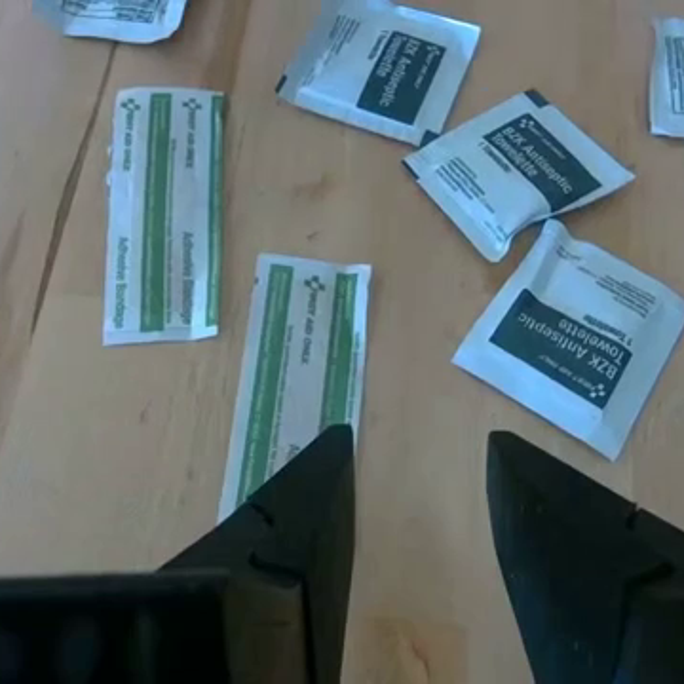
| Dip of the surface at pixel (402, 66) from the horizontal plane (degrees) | 1 |
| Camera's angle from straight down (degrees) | 19 |
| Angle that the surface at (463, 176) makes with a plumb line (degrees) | 88 |
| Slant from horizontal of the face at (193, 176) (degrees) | 1 |
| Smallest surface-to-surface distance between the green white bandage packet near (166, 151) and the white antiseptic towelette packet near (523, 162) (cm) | 6 |
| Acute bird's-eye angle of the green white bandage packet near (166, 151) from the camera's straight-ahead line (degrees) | 2 |
